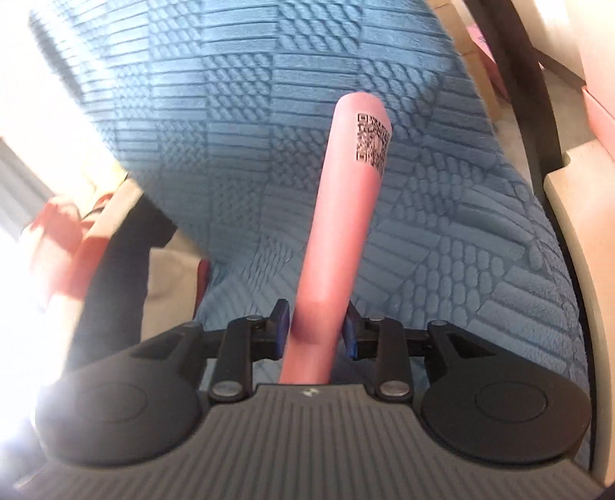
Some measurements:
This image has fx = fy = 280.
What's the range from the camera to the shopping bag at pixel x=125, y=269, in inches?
Approximately 10.6 in.
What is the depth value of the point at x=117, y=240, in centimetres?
Maybe 27.3 cm.
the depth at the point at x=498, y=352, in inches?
2.4 in from the camera.
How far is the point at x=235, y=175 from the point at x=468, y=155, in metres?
Roughly 0.191 m in a straight line.
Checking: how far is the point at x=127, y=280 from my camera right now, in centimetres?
26.7 cm or so.
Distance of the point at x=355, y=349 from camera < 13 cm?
yes
